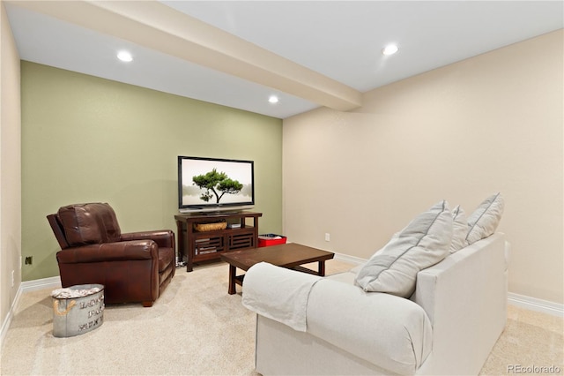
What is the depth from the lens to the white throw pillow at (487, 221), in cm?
189.4
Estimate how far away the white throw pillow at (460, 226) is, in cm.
154.9
